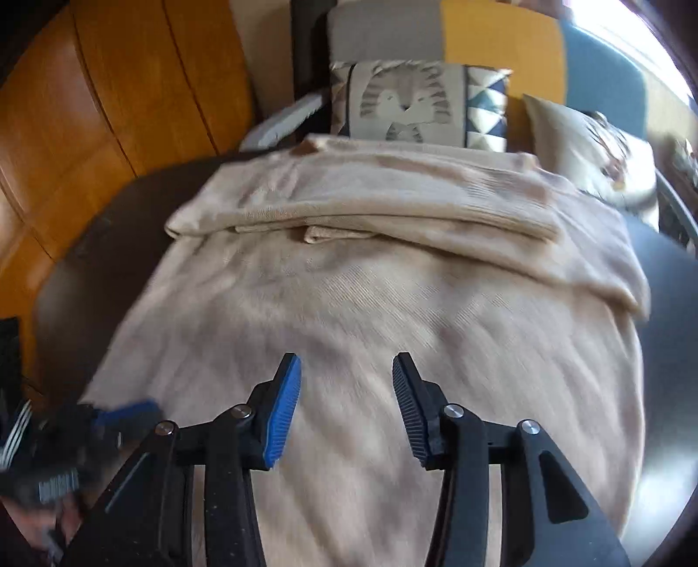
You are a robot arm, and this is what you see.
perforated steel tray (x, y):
not in frame
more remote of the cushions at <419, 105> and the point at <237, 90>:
point at <237, 90>
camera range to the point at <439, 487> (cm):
10.1
